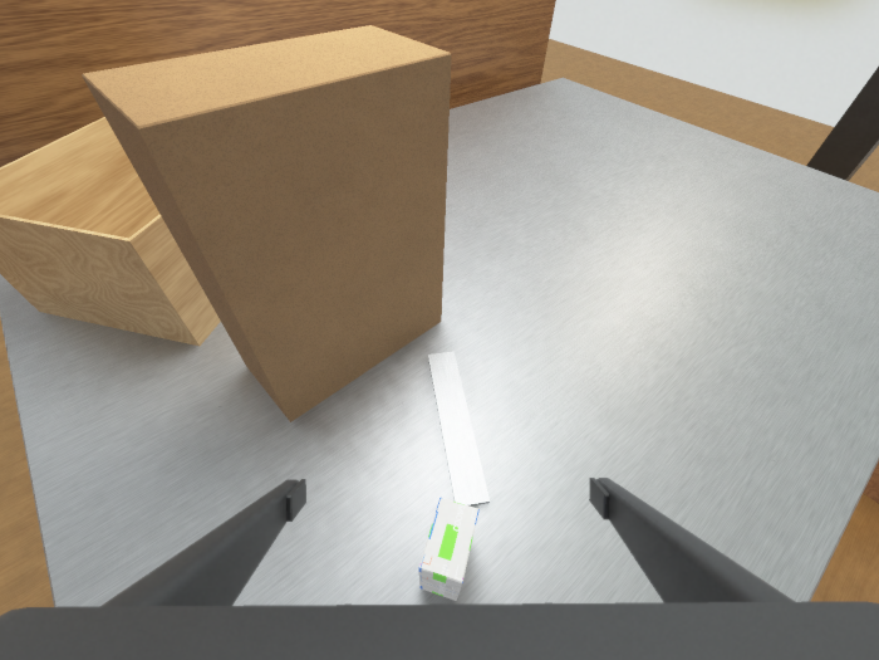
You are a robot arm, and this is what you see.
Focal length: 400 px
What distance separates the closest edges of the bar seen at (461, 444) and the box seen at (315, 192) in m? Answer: 0.027
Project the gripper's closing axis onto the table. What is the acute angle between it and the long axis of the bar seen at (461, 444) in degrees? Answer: 80
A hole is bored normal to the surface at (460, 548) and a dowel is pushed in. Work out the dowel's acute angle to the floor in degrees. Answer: 90
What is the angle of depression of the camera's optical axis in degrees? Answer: 48
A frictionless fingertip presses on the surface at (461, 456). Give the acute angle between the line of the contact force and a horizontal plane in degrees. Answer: 90
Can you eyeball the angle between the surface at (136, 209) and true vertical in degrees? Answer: 0
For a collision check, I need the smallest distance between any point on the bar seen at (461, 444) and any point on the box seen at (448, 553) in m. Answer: 0.017
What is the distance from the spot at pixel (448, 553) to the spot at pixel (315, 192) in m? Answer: 0.233
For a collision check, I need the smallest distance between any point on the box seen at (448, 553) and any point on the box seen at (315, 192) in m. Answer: 0.155
